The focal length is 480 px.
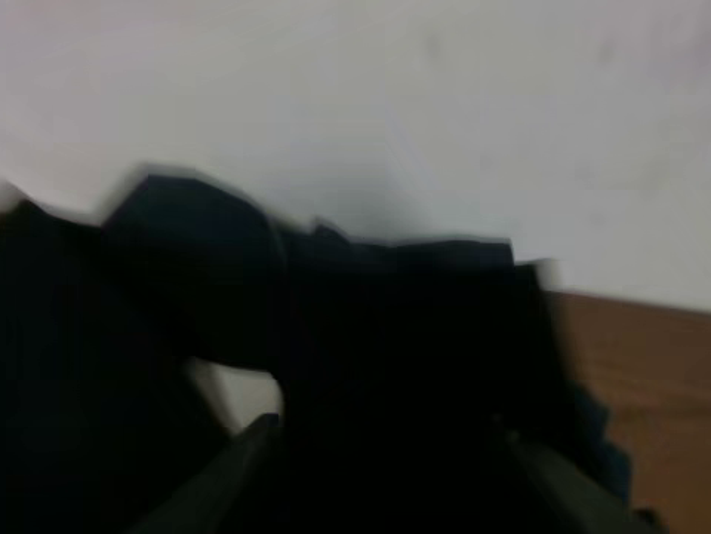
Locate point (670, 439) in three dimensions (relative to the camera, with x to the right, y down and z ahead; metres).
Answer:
(0.156, 0.086, 0.226)

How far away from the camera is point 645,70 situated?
173mm

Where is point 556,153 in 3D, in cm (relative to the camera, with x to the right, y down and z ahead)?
(8.8, -5.0, 20.5)

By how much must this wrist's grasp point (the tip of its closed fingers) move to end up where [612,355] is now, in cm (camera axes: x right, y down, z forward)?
(13.7, 1.5, 16.1)

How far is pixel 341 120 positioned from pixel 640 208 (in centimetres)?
14.5

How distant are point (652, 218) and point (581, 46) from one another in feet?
0.31

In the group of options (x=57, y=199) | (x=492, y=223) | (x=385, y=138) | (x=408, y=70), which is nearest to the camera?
(x=408, y=70)

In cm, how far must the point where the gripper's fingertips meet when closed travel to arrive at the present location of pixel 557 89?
15.7

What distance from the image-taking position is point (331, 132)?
0.22 m

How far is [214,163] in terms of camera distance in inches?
10.03

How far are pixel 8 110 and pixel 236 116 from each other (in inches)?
5.06

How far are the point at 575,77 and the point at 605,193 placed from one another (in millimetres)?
59

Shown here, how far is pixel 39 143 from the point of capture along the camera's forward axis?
27.3cm

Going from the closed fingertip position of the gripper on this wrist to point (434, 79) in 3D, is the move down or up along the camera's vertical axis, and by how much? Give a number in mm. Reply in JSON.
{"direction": "up", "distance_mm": 110}

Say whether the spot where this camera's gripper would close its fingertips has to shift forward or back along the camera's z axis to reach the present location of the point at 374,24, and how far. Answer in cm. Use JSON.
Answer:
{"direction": "forward", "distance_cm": 9.0}

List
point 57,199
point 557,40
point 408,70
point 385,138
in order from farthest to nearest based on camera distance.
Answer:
point 57,199 → point 385,138 → point 408,70 → point 557,40

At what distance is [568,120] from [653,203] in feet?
0.20

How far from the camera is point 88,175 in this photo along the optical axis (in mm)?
284

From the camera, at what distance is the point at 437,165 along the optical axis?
8.78 inches

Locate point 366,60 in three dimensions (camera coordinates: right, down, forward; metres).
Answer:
(0.005, -0.084, 0.195)

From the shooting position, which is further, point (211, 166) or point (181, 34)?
point (211, 166)

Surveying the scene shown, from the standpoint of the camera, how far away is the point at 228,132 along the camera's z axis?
239 mm

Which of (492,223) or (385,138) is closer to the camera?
(385,138)

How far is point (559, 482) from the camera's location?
0.06m

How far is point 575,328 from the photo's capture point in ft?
0.88

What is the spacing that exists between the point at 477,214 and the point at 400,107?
0.219ft

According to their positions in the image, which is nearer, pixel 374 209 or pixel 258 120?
pixel 258 120
